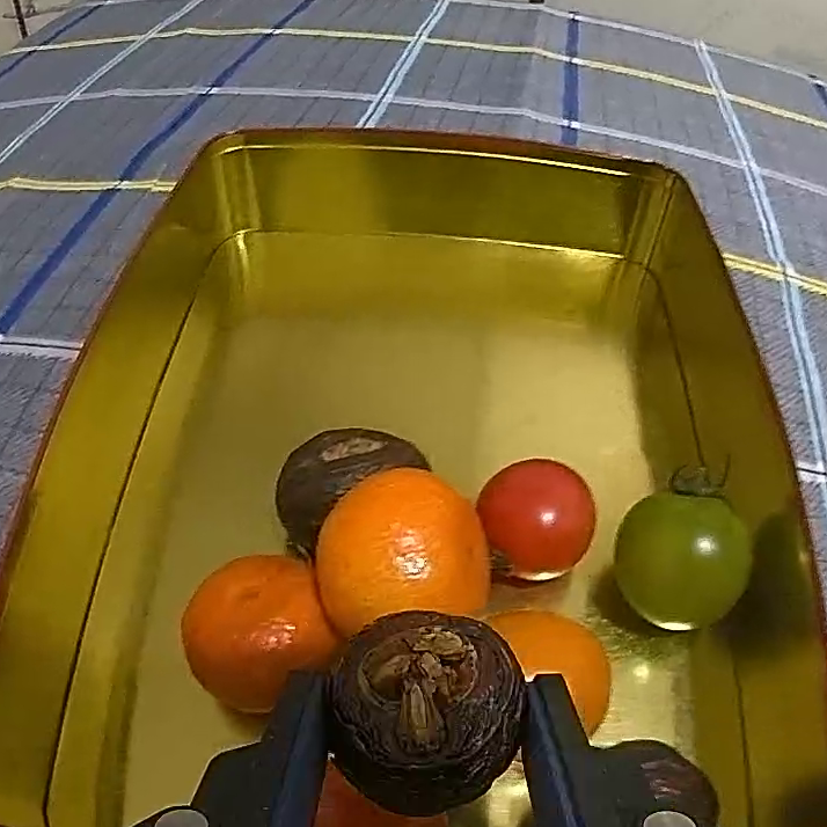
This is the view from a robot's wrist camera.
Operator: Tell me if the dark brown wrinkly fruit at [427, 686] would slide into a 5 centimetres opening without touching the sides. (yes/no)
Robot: Yes
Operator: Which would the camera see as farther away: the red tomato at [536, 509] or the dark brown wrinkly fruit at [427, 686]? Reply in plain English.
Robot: Farther: the red tomato
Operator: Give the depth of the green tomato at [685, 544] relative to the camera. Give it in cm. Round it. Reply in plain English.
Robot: Looks like 16 centimetres.
